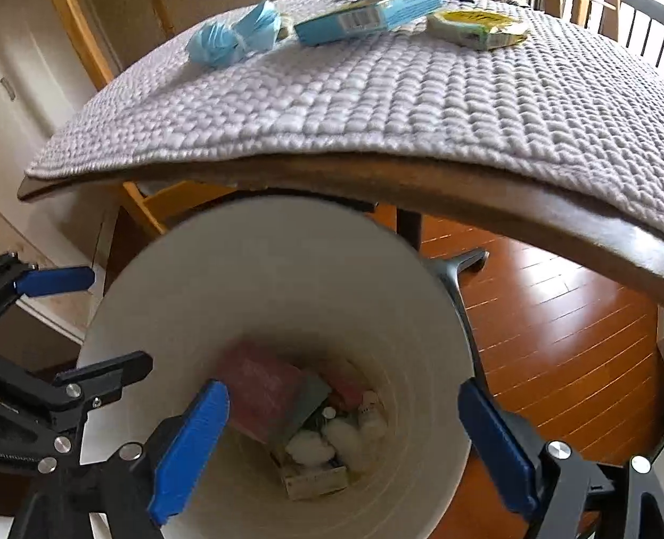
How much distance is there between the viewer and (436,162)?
0.119 metres

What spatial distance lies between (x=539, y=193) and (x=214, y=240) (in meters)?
0.222

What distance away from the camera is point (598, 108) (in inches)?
5.17

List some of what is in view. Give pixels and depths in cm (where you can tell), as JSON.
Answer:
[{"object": "pink box", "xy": [260, 388], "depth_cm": 32.3}, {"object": "light blue box", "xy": [367, 15]}, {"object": "yellow-green packet", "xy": [478, 24]}, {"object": "wooden table", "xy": [574, 218], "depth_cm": 9.7}, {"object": "crumpled blue mask", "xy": [234, 37], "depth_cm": 20.0}, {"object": "white waste bin", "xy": [282, 272]}]

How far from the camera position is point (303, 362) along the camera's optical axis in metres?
0.377

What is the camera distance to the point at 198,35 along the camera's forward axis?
198 millimetres

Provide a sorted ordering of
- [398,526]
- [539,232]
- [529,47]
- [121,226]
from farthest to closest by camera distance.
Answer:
[121,226], [529,47], [398,526], [539,232]

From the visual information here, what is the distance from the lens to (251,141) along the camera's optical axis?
0.456 feet

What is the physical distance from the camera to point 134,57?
1701 mm

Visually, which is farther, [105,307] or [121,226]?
[121,226]

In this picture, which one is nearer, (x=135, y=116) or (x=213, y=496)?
(x=135, y=116)

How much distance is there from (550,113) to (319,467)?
1.250ft

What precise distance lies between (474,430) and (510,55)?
23.6 centimetres

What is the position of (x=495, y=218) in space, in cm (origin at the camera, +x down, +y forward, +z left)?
(-1.9, 10.8, -5.9)

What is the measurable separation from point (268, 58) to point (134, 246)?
1.429 m

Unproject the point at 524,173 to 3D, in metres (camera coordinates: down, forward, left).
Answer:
(-0.039, 0.109, -0.074)

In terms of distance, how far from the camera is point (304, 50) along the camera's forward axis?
0.201 m

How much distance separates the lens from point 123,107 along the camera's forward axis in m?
0.225
